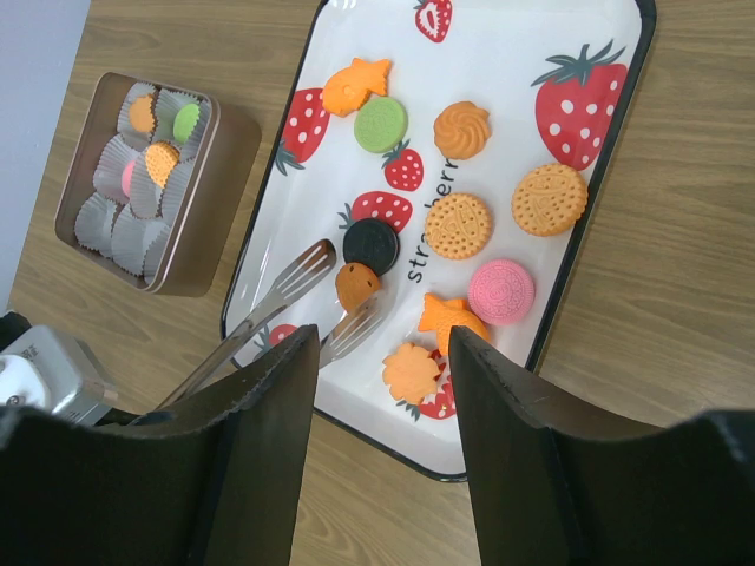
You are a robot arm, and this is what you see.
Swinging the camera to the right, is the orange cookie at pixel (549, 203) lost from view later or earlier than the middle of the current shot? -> later
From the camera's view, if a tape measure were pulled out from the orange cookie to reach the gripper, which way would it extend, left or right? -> left
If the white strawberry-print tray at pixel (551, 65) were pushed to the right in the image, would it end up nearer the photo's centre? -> no
